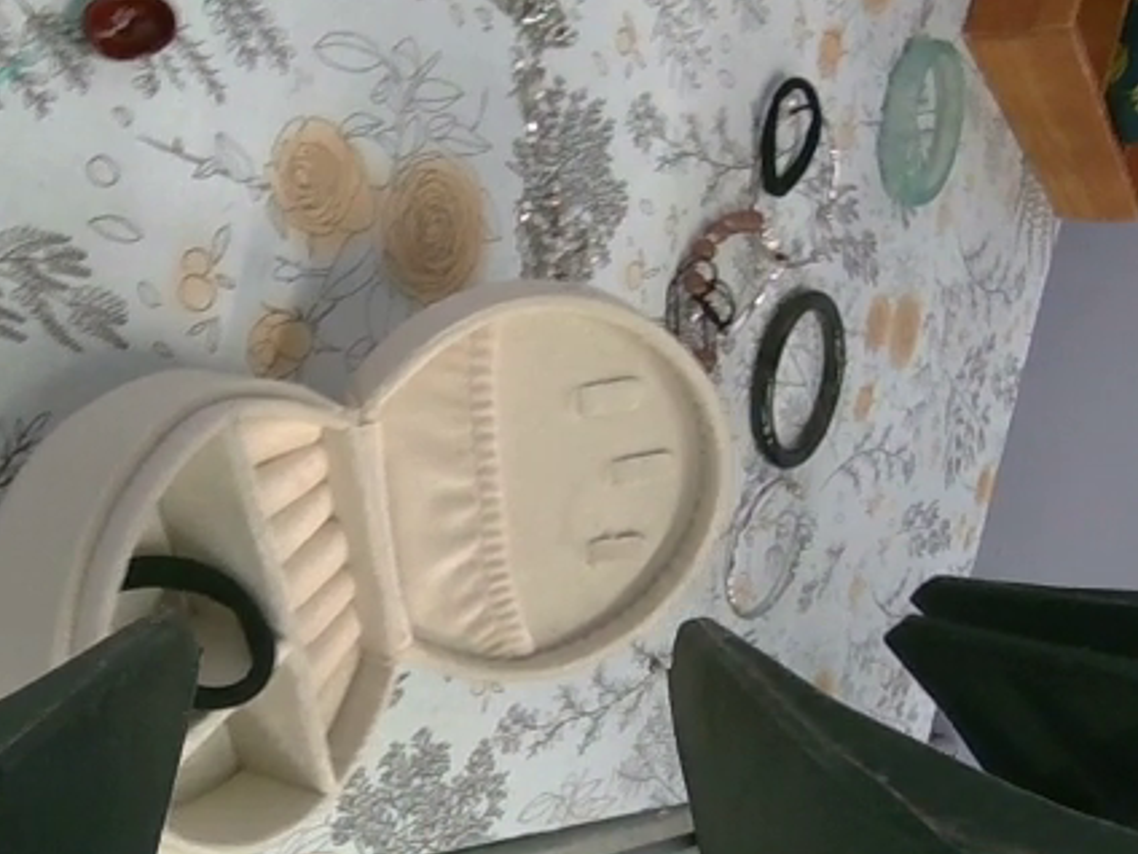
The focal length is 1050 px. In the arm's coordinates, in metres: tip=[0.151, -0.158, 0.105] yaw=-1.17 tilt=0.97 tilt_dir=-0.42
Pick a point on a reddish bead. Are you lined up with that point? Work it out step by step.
Reddish bead: at (127, 25)
Going straight down, the gripper lands at: (71, 508)
Gap right in the picture ≈ 0.017 m
Gap up in the picture ≈ 0.093 m
Picture right, in the arm's axes = (cos(yaw), sin(yaw)) = (cos(-1.17), sin(-1.17)) = (0.390, -0.921)
Picture up, in the arm's axes = (-sin(yaw), cos(yaw)) = (0.921, 0.390)
Move = gap right × picture right + gap up × picture up = 0.017 × (0.390, -0.921) + 0.093 × (0.921, 0.390) = (0.092, 0.021) m
Target = tip + move = (0.151, -0.158) + (0.092, 0.021) = (0.243, -0.137) m
Length of the move = √(0.092² + 0.021²) = 0.094 m
Lined up (within 0.02 m)? 0.094 ≥ 0.02, so no
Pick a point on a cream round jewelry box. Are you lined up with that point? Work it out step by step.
Cream round jewelry box: at (522, 484)
Going straight down, the gripper lands at: (71, 508)
Gap right in the picture ≈ 0.095 m
Gap up in the picture ≈ -0.006 m (measured parallel to the ground, though from here the point appears above the landing spot)
Picture right, in the arm's axes = (cos(yaw), sin(yaw)) = (cos(-1.17), sin(-1.17)) = (0.390, -0.921)
Picture up, in the arm's axes = (-sin(yaw), cos(yaw)) = (0.921, 0.390)
Move = gap right × picture right + gap up × picture up = 0.095 × (0.390, -0.921) + (-0.006) × (0.921, 0.390) = (0.032, -0.090) m
Target = tip + move = (0.151, -0.158) + (0.032, -0.090) = (0.183, -0.248) m
Length of the move = √(0.032² + (-0.090)²) = 0.096 m
Lined up (within 0.02 m)? 0.096 ≥ 0.02, so no
